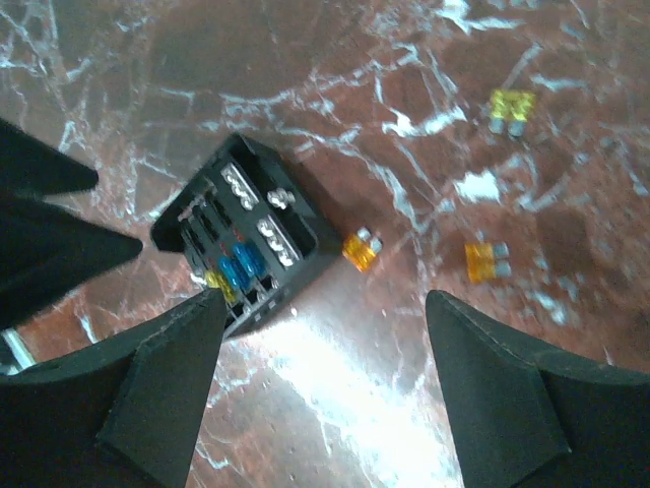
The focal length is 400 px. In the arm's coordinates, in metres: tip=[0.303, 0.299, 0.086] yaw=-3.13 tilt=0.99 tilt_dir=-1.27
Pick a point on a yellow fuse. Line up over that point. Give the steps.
Yellow fuse: pixel (215, 280)
Going straight down, the gripper lands at: (372, 287)
Gap right in the picture ≈ -0.083 m
Gap up in the picture ≈ 0.003 m
Picture right, in the arm's axes = (cos(yaw), sin(yaw)) = (cos(-3.13), sin(-3.13)) = (-1.000, -0.012)
Picture up, in the arm's axes = (-sin(yaw), cos(yaw)) = (0.012, -1.000)
Move = gap right * picture right + gap up * picture up = -0.083 * (-1.000, -0.012) + 0.003 * (0.012, -1.000) = (0.083, -0.002) m
New position = tip + move = (0.303, 0.299) + (0.083, -0.002) = (0.386, 0.297) m
Length of the move = sqrt(0.083^2 + (-0.002)^2) = 0.083 m
Lined up before the move (within 0.02 m)? 0.083 >= 0.02, so no
